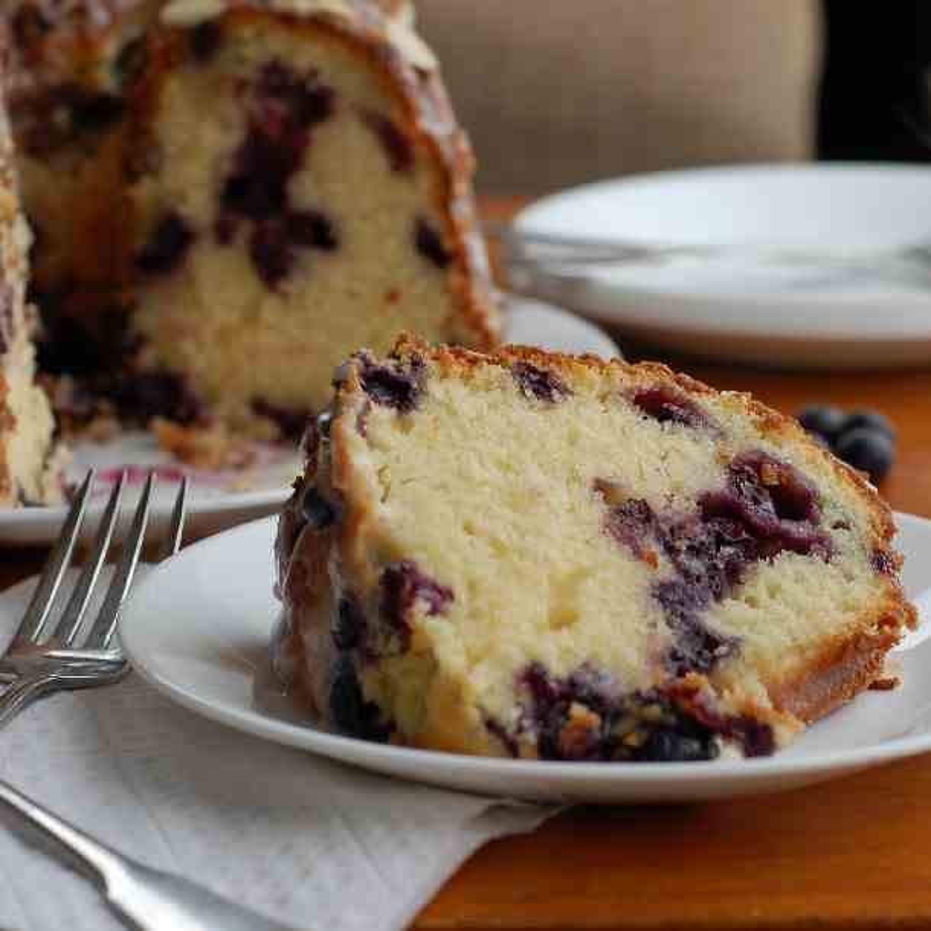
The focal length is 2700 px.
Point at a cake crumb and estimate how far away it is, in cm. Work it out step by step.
Pixel: (203, 444)
Edge pixels: (150, 429), (254, 458)
Size in pixels = sqrt((254 - 150)**2 + (458 - 429)**2) = 108 px
Physical size ~ 2.6 cm
Depth = focal length * physical size / size in pixels = 2700 * 2.6 / 108 = 65.0 cm
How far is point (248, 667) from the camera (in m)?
0.432
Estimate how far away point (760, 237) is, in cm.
80.2
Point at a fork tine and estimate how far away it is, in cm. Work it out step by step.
Pixel: (54, 570)
Edge pixels: (23, 643), (92, 469)
Size in pixels = sqrt((92 - 23)**2 + (643 - 469)**2) = 187 px
Physical size ~ 3.3 cm
Depth = focal length * physical size / size in pixels = 2700 * 3.3 / 187 = 47.6 cm
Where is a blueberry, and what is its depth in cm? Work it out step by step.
Pixel: (354, 705)
Edge pixels: (336, 664), (371, 739)
Size in pixels = sqrt((371 - 336)**2 + (739 - 664)**2) = 83 px
Physical size ~ 1.2 cm
Depth = focal length * physical size / size in pixels = 2700 * 1.2 / 83 = 39.0 cm
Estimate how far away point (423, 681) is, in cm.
40.2
